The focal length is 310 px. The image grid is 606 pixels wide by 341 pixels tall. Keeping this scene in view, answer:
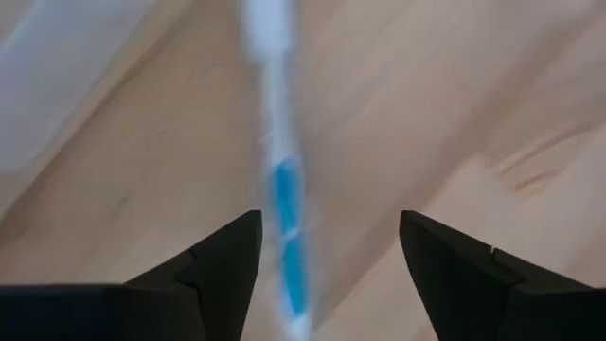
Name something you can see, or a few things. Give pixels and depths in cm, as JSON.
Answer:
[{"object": "blue-white toothbrush", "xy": [285, 204], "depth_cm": 13.6}]

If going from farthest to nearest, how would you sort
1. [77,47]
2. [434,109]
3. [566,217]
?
[566,217], [434,109], [77,47]

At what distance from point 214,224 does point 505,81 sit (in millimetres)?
149

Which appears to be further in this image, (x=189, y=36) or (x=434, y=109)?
(x=434, y=109)

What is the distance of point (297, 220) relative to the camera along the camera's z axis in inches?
5.45

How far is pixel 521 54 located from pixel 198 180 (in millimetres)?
158

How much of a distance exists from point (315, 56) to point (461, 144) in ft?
0.263

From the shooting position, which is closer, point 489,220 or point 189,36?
point 189,36

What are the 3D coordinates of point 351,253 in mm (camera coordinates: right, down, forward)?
(22, 38, 145)

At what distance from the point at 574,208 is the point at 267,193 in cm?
16.3

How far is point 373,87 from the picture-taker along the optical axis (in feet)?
0.438

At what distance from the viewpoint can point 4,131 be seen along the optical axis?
0.373 feet

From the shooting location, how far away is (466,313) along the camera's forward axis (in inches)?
2.77

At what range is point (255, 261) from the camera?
0.316 ft

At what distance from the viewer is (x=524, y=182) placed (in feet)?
0.505

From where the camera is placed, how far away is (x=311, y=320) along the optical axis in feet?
0.486

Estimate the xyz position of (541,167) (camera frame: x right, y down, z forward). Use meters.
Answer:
(0.120, -0.003, 0.154)

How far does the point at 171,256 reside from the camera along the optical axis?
5.21 inches
